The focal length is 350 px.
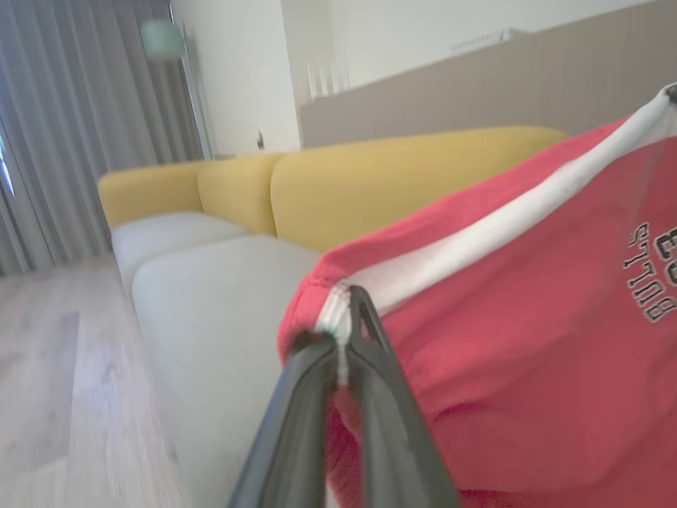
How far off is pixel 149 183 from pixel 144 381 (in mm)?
1629

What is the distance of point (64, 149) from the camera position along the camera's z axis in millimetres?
2730

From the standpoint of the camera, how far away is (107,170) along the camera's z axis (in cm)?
291.6

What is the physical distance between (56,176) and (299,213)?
2562 mm

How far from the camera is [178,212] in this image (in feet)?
8.02

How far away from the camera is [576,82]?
74.9 cm

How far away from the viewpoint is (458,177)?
0.73 meters

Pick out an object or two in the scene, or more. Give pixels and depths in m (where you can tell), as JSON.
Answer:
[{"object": "backrest", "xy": [396, 184], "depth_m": 0.873}, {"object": "garment", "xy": [523, 339]}]

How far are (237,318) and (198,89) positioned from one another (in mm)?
2866

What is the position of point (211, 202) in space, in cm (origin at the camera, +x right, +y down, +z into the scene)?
(-82.2, -33.2, 226.4)

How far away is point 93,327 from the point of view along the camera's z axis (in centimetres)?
158.4

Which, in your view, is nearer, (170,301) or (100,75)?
(170,301)

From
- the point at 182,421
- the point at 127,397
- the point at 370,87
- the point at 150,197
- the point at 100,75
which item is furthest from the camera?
the point at 100,75

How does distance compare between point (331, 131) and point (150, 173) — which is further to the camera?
point (150, 173)

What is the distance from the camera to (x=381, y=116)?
50.96 inches

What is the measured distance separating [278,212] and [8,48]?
2686 millimetres

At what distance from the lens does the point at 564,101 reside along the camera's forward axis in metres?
0.78

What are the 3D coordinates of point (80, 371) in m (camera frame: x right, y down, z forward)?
(-0.960, 0.436, 1.239)
